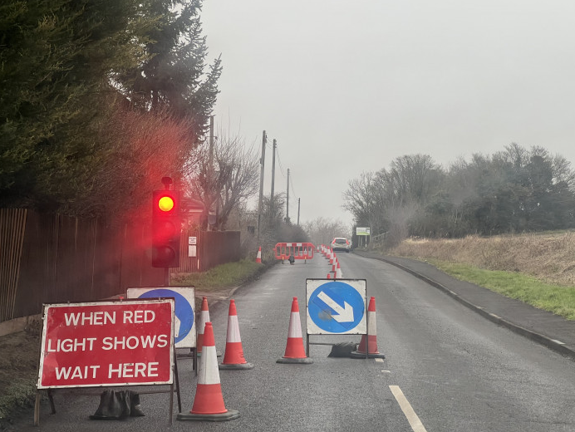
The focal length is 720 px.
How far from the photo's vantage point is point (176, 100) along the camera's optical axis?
2548cm

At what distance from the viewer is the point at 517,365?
10.2m

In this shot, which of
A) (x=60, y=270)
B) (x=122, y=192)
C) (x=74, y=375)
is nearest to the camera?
(x=74, y=375)

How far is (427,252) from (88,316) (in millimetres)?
46967

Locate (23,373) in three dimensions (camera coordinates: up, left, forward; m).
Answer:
(-1.82, 3.04, 8.34)

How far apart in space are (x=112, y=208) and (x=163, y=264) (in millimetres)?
4106

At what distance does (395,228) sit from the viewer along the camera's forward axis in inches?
2926

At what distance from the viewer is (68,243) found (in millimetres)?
12741

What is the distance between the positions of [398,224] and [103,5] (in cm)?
6633

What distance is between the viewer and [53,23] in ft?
26.2

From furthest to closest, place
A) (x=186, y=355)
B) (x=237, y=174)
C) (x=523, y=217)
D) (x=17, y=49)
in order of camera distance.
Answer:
(x=523, y=217) → (x=237, y=174) → (x=186, y=355) → (x=17, y=49)

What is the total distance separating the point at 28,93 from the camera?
833 cm

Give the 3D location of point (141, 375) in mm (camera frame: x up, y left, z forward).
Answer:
(-1475, 1352, 6701)

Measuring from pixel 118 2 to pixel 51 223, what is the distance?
398 cm

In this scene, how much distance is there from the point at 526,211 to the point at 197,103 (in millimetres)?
39537

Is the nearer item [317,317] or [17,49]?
[17,49]

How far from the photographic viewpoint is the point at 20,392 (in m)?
7.34

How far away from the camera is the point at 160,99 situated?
2559 centimetres

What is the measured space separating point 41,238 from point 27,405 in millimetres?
4547

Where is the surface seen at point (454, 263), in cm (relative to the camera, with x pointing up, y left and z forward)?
(-257, -895, 3884)

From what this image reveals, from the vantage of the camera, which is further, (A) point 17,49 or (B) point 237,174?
(B) point 237,174

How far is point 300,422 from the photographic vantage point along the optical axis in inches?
257

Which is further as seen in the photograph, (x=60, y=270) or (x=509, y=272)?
(x=509, y=272)
